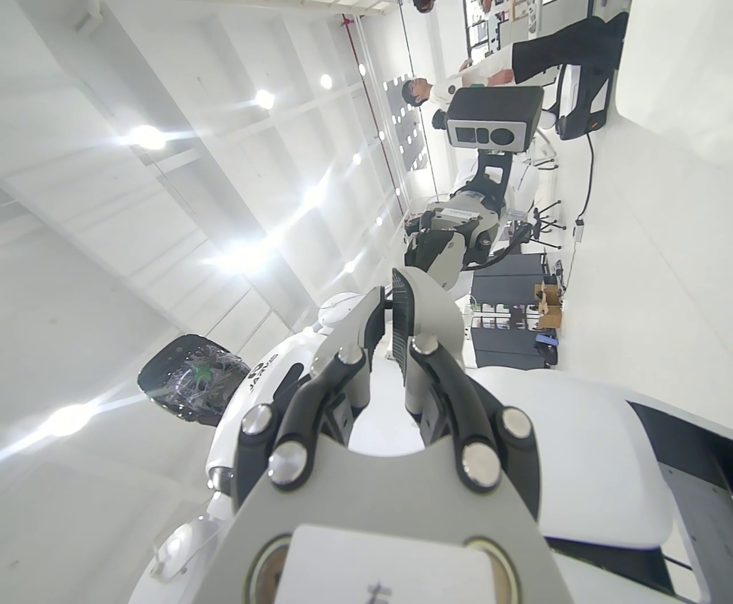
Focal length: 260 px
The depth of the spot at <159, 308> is 2.93 m.
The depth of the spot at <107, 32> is 2.71 m.
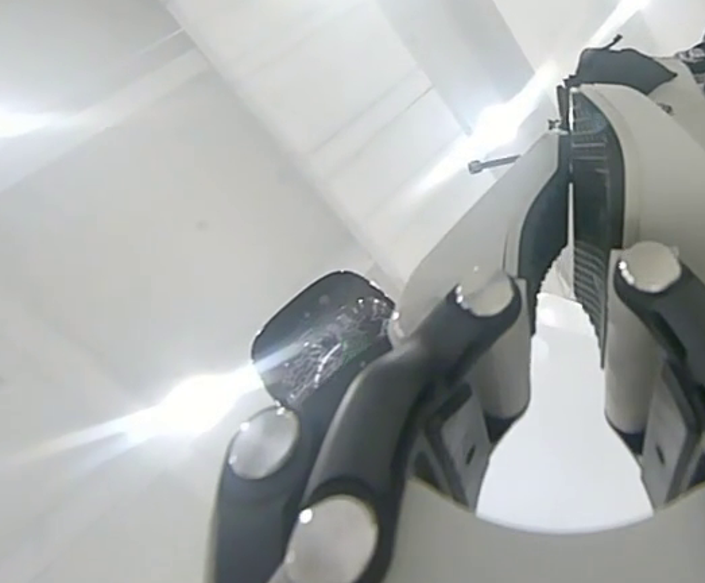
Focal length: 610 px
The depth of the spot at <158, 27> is 2.94 m.
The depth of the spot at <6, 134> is 2.83 m.
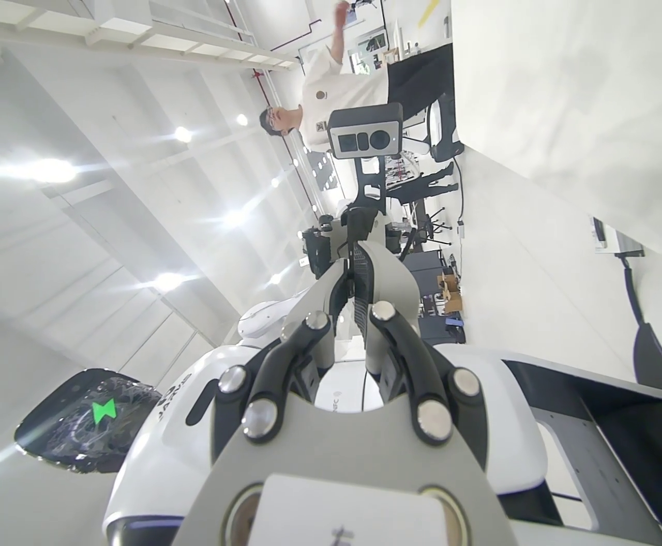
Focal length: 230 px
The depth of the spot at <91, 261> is 2.85 m.
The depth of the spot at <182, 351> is 3.68 m.
